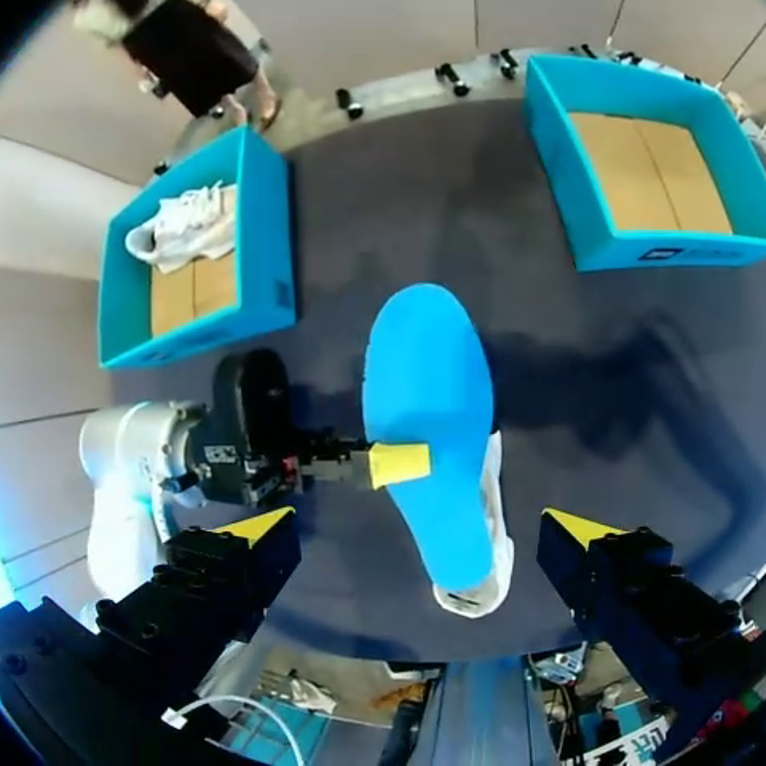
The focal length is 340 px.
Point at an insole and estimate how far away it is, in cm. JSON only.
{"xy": [426, 386], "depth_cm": 21.9}
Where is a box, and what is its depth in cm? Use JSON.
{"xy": [605, 246], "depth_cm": 30.1}
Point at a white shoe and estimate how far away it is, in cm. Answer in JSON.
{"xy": [193, 224], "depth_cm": 38.9}
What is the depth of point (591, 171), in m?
0.266
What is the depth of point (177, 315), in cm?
50.4
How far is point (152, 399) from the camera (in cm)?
53.7
